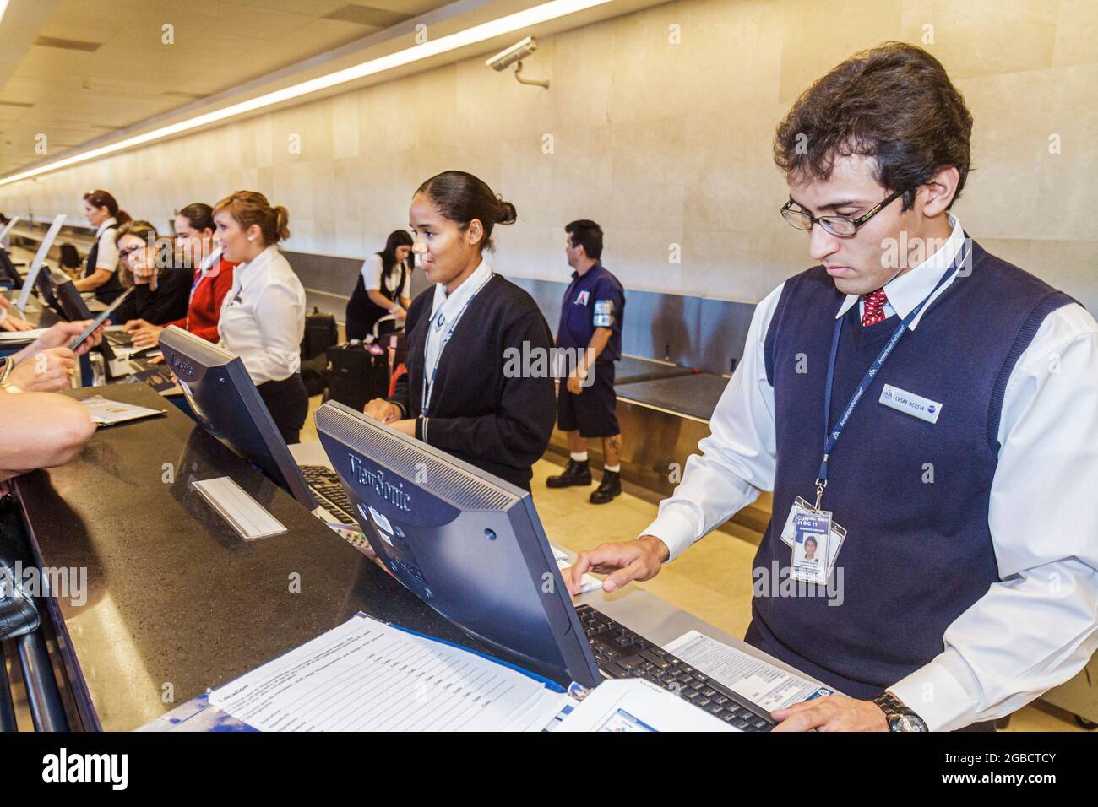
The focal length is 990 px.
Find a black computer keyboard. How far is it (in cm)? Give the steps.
Position in the image: (665, 671)
Edges: (575, 609), (771, 728)
Span in the image = √((771 - 575)² + (728 - 609)²) = 229 px
Actual span ≈ 24.3 cm
Distance = focal length × actual span / span in the image = 990 × 24.3 / 229 = 105.1 cm
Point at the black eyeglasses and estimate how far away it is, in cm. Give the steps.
Position in the image: (834, 221)
Edges: (786, 221), (908, 189)
Span in the image = √((908 - 786)² + (221 - 189)²) = 126 px
Actual span ≈ 14.2 cm
Distance = focal length × actual span / span in the image = 990 × 14.2 / 126 = 111.6 cm
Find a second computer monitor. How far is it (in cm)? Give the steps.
Position in the image: (459, 544)
Edges: (321, 406), (597, 681)
Span in the image = √((597 - 321)² + (681 - 406)²) = 390 px
Actual span ≈ 35.5 cm
Distance = focal length × actual span / span in the image = 990 × 35.5 / 390 = 90.1 cm
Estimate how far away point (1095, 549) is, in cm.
100.1
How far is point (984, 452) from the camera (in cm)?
108.3
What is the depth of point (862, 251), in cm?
112.0
